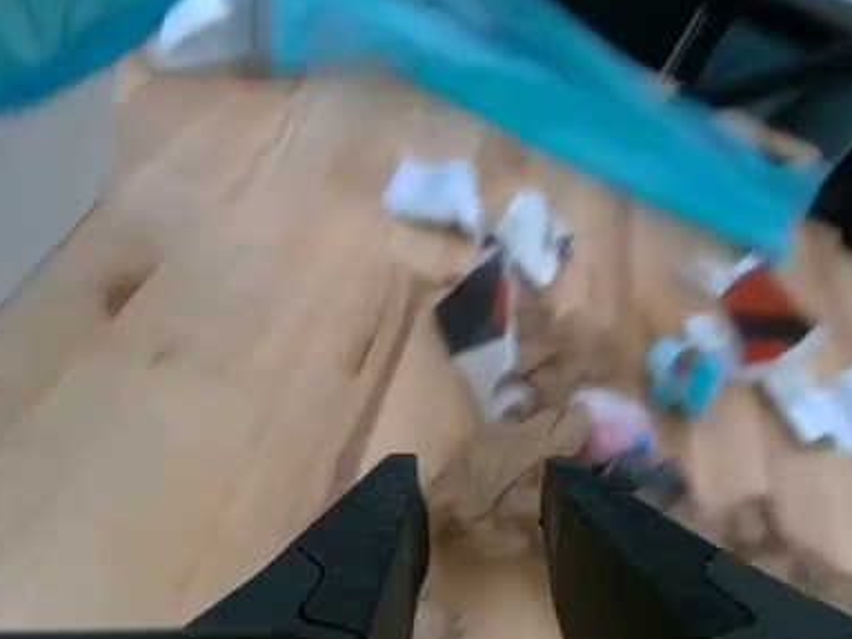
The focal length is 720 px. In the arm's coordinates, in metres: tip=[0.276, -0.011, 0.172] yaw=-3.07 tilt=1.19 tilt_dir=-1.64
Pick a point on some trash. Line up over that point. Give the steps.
Trash: pixel (430, 192)
Going straight down, the gripper lands: below the picture
Offset right in the picture ≈ 0.049 m
Offset up in the picture ≈ 0.370 m
Picture right, in the arm's axes = (cos(yaw), sin(yaw)) = (cos(-3.07), sin(-3.07)) = (-0.997, -0.072)
Picture up, in the arm's axes = (-sin(yaw), cos(yaw)) = (0.072, -0.997)
Move = offset right × picture right + offset up × picture up = 0.049 × (-0.997, -0.072) + 0.370 × (0.072, -0.997) = (-0.022, -0.372) m
New position = tip + move = (0.276, -0.011) + (-0.022, -0.372) = (0.254, -0.383) m
Length of the move = √((-0.022)² + (-0.372)²) = 0.373 m
Lined up already (within 0.02 m)? 0.373 ≥ 0.02, so no
